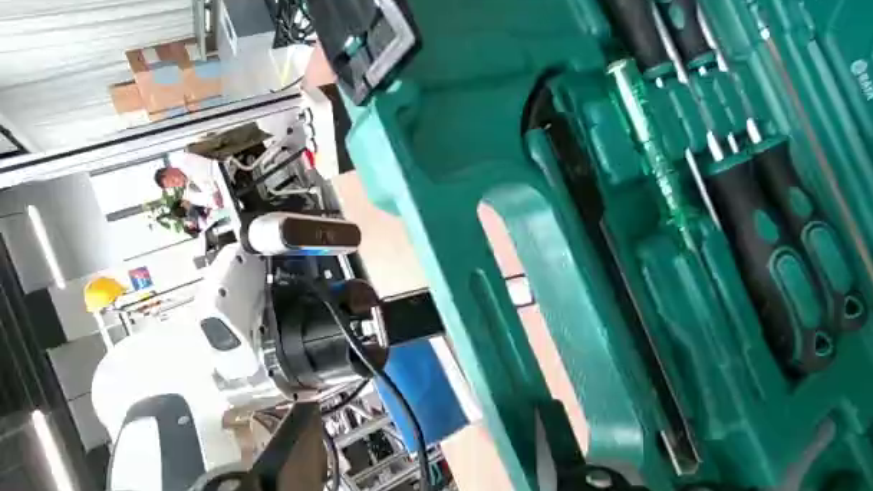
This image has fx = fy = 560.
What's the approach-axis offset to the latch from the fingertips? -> 1.3 centimetres in the pointing direction.
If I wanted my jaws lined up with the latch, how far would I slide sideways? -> About 2.0 centimetres left.
